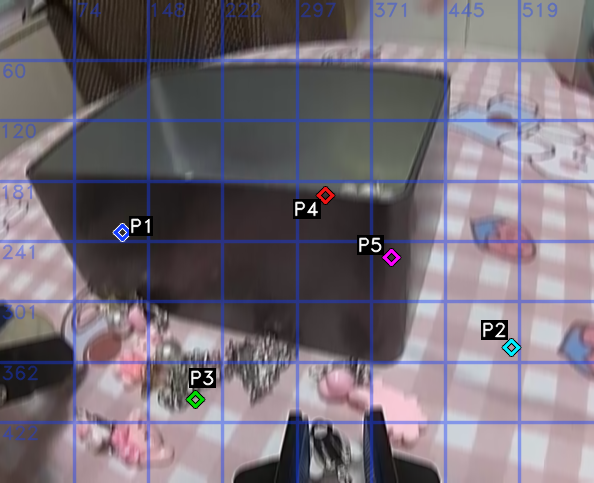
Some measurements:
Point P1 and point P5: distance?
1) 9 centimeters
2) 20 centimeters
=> 1
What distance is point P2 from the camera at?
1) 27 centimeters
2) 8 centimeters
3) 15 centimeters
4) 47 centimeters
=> 3
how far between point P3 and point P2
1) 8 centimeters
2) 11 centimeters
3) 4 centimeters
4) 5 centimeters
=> 2
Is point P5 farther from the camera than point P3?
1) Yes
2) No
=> 2
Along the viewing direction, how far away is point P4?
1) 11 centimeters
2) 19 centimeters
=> 1
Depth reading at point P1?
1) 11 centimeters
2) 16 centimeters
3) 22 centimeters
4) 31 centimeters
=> 2
